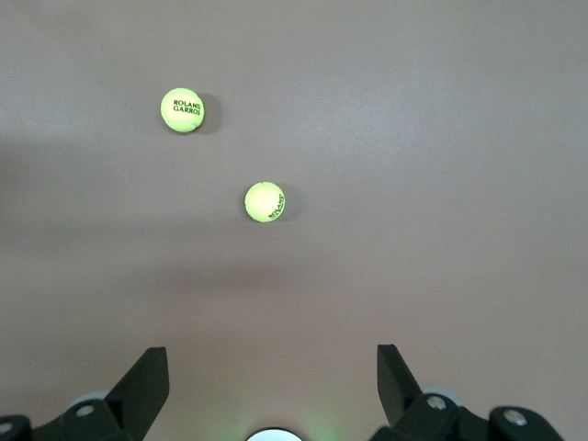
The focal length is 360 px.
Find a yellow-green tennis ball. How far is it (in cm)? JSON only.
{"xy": [182, 107], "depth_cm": 55.3}
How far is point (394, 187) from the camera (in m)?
0.632
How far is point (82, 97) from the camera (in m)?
0.613
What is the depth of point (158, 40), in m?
0.597
